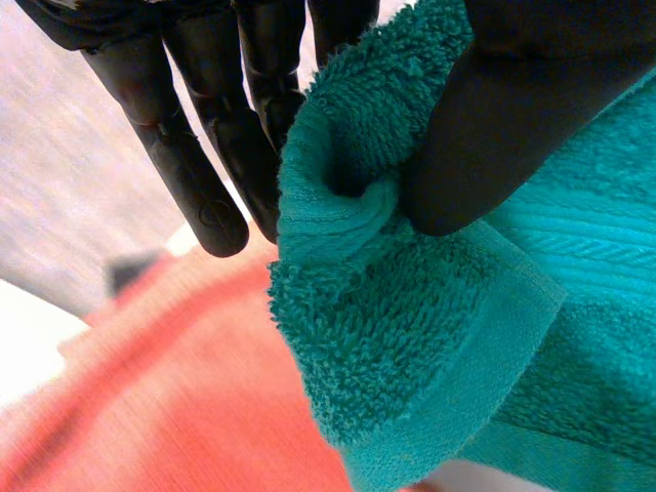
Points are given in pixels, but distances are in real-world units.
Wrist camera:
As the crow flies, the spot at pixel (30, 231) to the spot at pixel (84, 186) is 9.8 cm.
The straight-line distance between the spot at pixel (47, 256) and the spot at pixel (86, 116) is 21.6 cm.
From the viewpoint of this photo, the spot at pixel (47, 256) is 59.1 cm away.
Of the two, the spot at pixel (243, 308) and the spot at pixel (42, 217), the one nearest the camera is the spot at pixel (243, 308).
